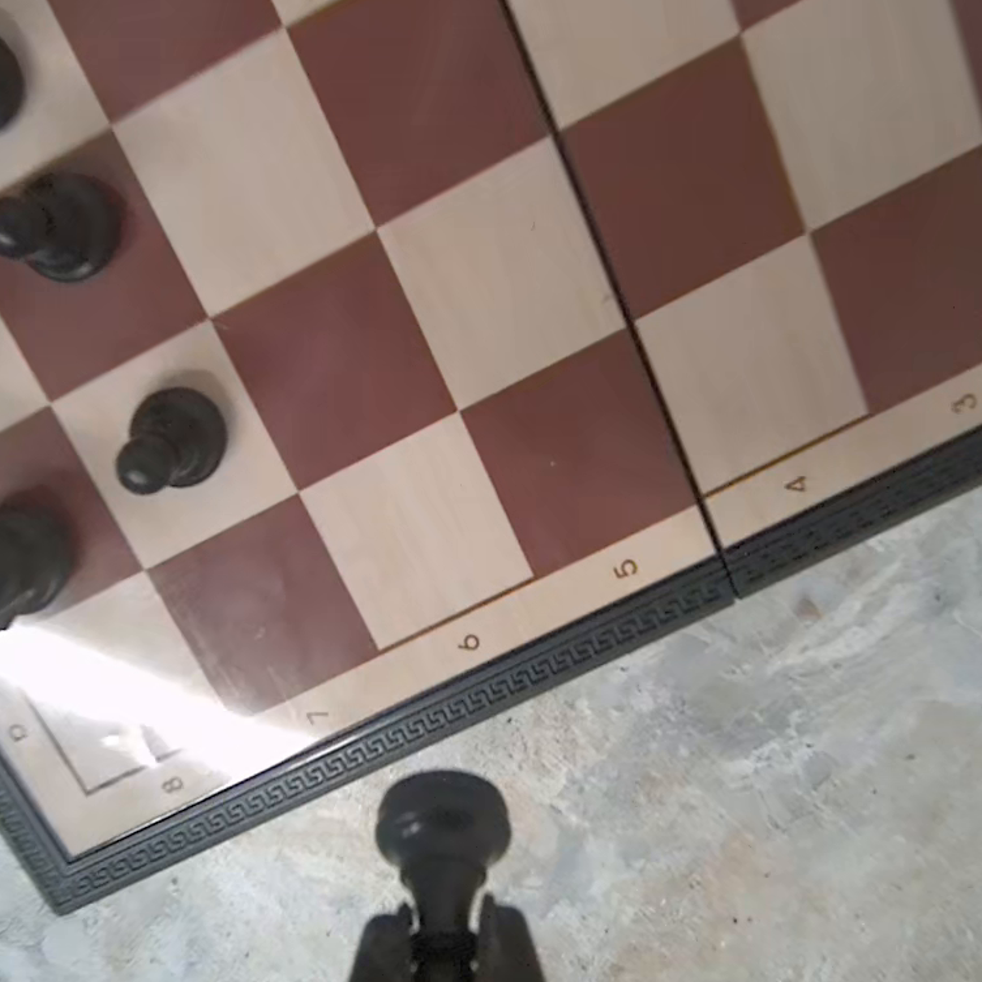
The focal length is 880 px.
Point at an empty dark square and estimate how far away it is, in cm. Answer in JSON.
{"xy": [257, 596], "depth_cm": 15.8}
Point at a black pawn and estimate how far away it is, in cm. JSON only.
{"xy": [444, 828], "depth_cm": 10.0}
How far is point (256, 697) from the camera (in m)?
0.163
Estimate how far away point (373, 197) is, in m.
0.142
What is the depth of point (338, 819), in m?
0.188
